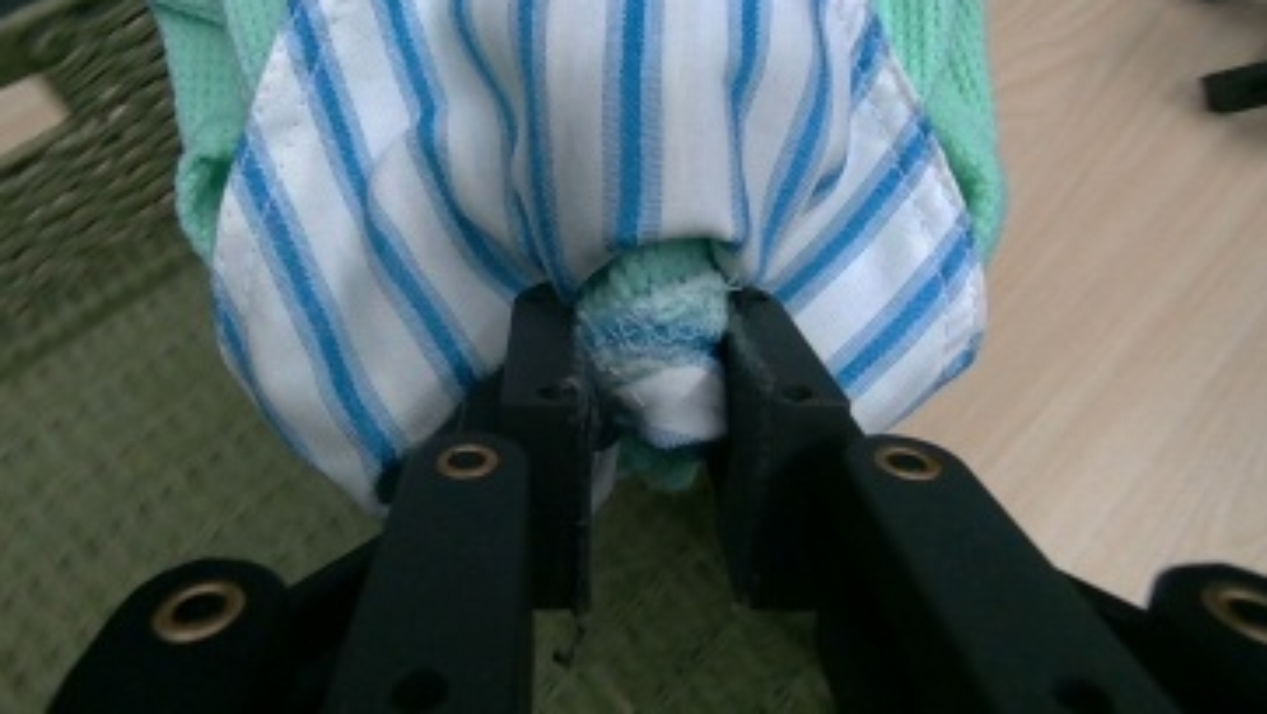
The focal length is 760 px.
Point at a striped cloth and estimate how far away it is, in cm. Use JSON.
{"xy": [582, 75], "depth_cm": 8.5}
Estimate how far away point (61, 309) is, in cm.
32.5
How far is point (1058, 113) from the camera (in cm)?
38.2
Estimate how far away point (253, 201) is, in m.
0.105
